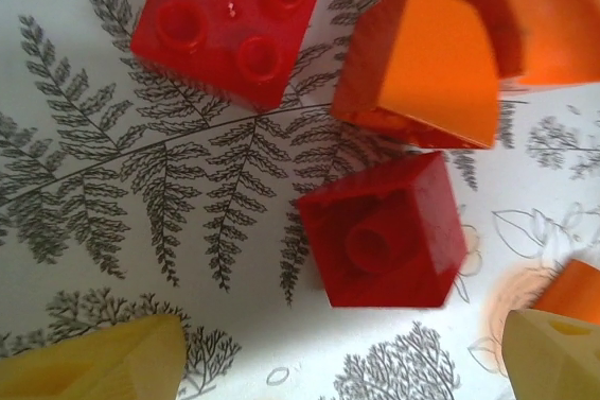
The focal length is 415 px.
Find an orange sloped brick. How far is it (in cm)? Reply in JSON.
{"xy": [424, 67], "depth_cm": 8.8}
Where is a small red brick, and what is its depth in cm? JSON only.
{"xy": [381, 231], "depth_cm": 10.0}
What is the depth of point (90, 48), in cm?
9.4
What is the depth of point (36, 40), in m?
0.090
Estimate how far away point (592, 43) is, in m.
0.104
